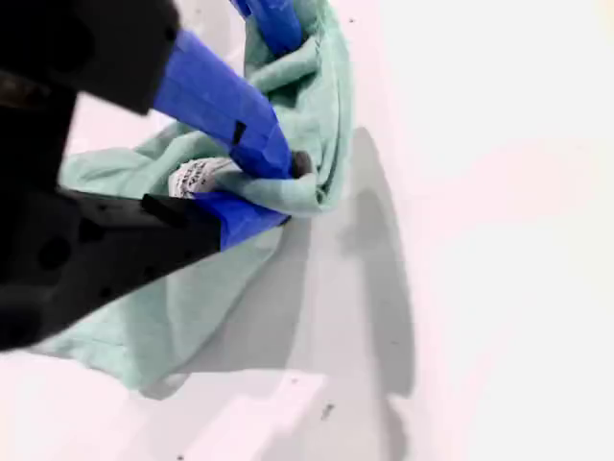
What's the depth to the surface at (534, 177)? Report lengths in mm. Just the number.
143

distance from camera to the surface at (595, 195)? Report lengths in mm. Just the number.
134

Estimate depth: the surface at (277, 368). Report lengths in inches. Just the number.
6.5

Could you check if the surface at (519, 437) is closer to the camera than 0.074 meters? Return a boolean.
false

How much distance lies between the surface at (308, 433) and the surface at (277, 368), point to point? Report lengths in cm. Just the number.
2.9

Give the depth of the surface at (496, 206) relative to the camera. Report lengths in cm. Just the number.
14.6

